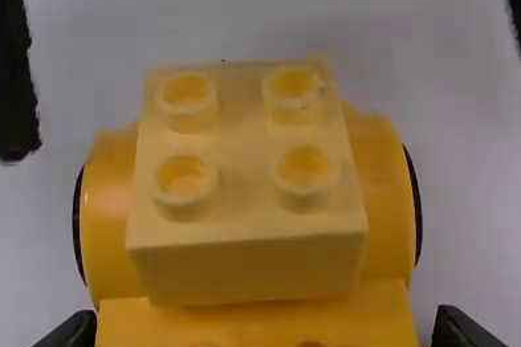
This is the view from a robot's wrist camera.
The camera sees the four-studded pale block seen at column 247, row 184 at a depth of 3.0 inches.
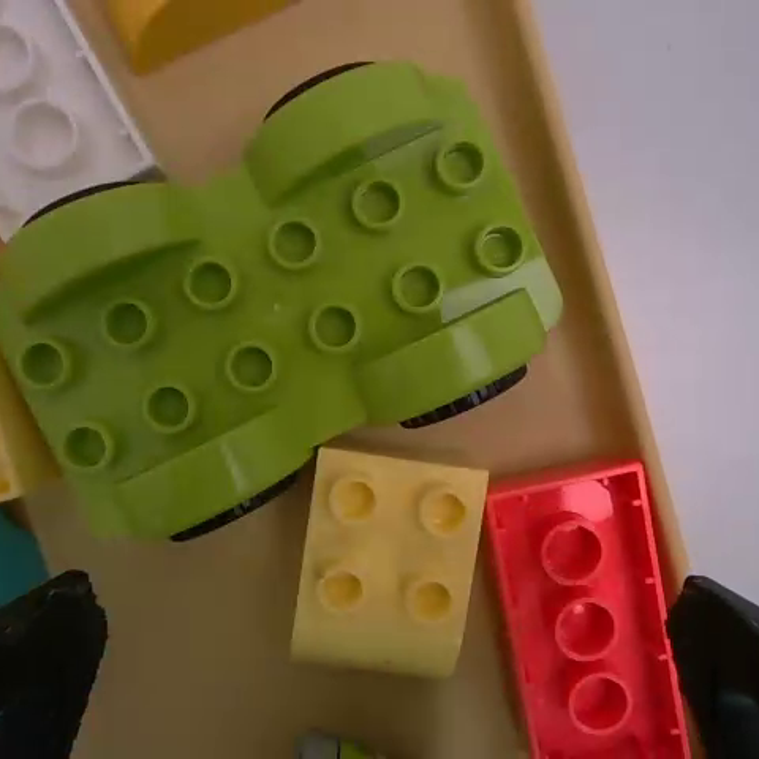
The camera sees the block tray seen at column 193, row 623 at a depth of 5.3 inches.
